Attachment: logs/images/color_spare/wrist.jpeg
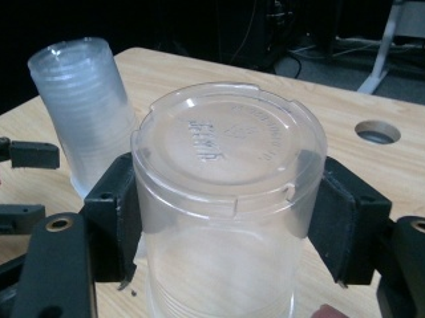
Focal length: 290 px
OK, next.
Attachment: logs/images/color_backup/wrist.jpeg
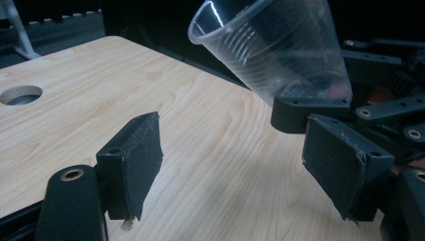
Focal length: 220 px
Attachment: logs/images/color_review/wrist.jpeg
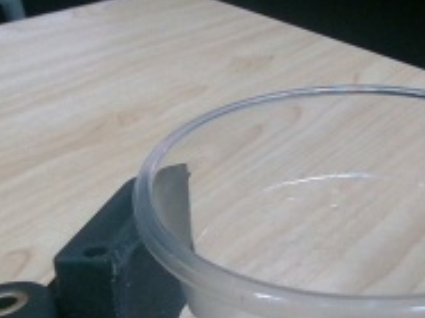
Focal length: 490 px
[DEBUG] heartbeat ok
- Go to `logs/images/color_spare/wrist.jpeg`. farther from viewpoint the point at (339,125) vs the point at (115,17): The point at (115,17)
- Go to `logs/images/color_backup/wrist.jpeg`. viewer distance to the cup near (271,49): 3.9 inches
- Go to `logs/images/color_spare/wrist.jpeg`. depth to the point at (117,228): 2.8 inches
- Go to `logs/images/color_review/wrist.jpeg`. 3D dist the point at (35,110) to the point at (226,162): 9.3 inches
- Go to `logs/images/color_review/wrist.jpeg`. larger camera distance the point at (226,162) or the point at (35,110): The point at (35,110)
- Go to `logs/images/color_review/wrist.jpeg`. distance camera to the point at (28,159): 10.3 inches
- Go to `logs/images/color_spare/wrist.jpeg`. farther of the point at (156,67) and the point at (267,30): The point at (267,30)
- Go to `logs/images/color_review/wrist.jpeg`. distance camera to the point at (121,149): 10.5 inches
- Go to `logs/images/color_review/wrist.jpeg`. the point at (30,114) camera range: 11.8 inches
